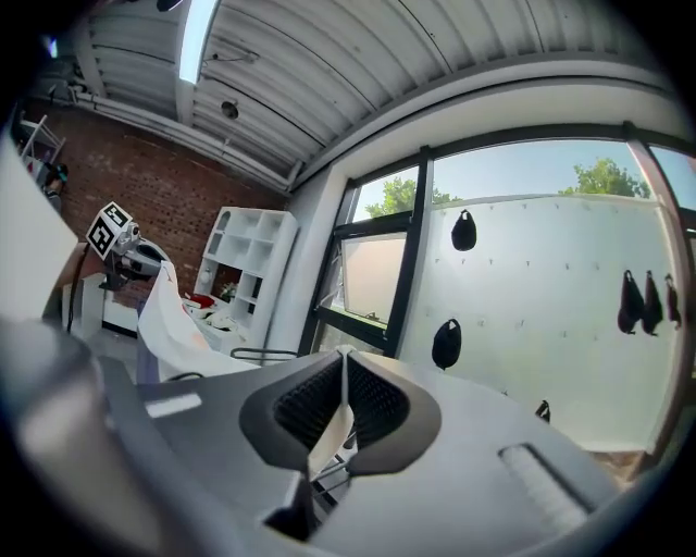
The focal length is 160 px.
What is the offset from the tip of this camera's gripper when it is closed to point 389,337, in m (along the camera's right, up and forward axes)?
(0.259, -0.346, 0.810)

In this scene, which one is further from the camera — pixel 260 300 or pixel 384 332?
pixel 260 300

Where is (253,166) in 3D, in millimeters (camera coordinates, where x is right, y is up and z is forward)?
(-1188, 1316, 1718)

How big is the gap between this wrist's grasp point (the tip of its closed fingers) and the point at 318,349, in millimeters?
1709

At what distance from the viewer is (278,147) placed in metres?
1.83

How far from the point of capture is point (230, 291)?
1452 mm

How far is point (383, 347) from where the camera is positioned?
0.93 metres

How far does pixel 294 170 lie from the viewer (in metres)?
2.06

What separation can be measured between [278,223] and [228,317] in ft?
3.61

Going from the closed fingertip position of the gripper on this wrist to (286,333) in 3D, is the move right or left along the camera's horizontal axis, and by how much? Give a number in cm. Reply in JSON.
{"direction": "left", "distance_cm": 56.1}

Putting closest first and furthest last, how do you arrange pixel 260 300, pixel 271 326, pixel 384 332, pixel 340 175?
pixel 384 332, pixel 260 300, pixel 271 326, pixel 340 175

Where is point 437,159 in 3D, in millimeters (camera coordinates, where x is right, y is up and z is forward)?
(759, 935, 1123)

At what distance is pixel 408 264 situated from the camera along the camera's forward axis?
3.196ft

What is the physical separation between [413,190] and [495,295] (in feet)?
3.24

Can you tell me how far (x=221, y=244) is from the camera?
1529 mm

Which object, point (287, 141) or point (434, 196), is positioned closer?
point (434, 196)

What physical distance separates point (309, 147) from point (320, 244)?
133.1cm

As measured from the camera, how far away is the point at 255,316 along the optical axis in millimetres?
1333

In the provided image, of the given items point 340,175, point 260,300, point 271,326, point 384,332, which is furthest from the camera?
point 340,175

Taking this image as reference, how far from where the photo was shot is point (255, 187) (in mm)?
2111

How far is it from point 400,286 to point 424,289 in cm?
15.1

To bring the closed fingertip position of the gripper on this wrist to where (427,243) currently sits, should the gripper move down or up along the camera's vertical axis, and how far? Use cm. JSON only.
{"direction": "up", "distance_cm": 23.4}

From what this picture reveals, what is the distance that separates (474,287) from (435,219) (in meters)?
0.52

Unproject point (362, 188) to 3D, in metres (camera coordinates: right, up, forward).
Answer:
(0.175, 0.937, 1.762)

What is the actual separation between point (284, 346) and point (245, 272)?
804 mm

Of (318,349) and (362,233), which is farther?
(318,349)

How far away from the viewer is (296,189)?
2.47 metres
